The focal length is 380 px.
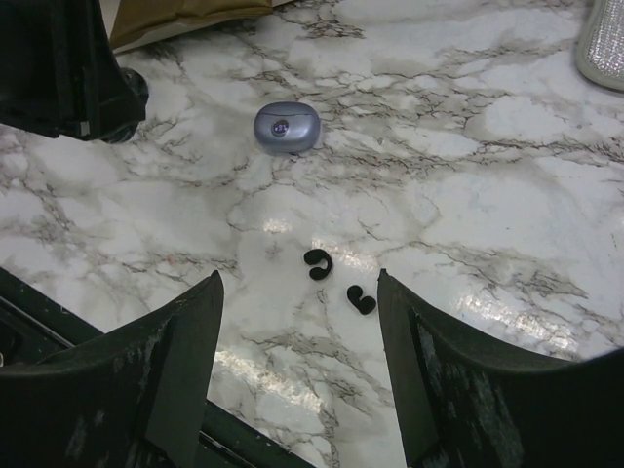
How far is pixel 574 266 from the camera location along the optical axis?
291mm

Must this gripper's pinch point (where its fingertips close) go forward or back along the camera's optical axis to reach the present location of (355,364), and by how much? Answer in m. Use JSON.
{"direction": "forward", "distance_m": 0.162}

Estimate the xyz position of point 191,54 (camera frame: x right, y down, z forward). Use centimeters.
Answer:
(-14.0, -20.7, 43.2)

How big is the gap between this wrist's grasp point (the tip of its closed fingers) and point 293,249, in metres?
0.198

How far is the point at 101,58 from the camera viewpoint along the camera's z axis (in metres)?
0.264

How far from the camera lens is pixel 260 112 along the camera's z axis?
0.360m

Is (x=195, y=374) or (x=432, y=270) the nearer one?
(x=195, y=374)

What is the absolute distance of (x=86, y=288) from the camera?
1.272 ft

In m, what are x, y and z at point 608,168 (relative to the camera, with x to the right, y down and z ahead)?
(0.236, -0.054, 0.303)

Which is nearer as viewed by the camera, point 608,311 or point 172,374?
point 172,374

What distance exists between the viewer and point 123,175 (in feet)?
1.352

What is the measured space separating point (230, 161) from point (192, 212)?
0.063 metres

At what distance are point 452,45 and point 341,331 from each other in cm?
28.6

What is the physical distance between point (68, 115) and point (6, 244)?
0.280 meters

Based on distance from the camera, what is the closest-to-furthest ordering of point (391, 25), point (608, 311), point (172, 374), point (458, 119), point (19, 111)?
1. point (172, 374)
2. point (19, 111)
3. point (608, 311)
4. point (458, 119)
5. point (391, 25)

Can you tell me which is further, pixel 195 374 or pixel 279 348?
pixel 279 348

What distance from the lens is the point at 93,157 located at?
428mm

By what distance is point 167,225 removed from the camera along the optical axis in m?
0.384

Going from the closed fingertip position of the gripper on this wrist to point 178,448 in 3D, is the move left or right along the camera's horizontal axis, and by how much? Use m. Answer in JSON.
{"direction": "left", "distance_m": 0.030}

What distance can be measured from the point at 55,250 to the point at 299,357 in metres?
0.294

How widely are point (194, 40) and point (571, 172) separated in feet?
1.339

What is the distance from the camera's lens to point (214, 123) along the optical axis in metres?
0.401

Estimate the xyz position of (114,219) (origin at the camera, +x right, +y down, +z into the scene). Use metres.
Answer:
(-0.211, -0.017, 0.400)

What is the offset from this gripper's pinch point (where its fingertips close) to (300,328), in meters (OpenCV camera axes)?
(-0.006, 0.059, 0.179)

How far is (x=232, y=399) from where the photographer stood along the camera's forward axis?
0.326 meters

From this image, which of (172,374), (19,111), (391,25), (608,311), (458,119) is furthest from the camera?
(391,25)

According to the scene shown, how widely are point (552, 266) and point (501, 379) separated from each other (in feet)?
0.949
